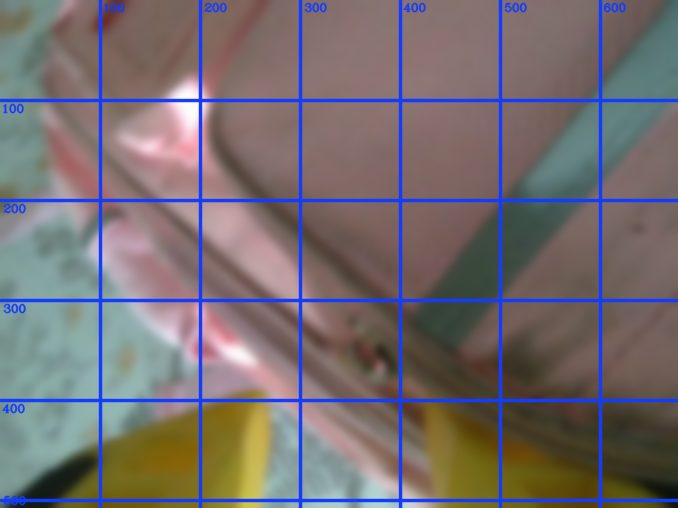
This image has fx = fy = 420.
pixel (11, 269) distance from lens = 30 centimetres
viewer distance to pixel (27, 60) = 37 centimetres
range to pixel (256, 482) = 8 centimetres
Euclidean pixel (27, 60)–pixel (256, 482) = 45 centimetres
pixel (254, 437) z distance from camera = 8 centimetres
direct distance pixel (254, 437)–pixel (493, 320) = 5 centimetres
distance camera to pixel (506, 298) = 7 centimetres
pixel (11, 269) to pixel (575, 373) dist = 36 centimetres
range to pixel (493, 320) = 7 centimetres
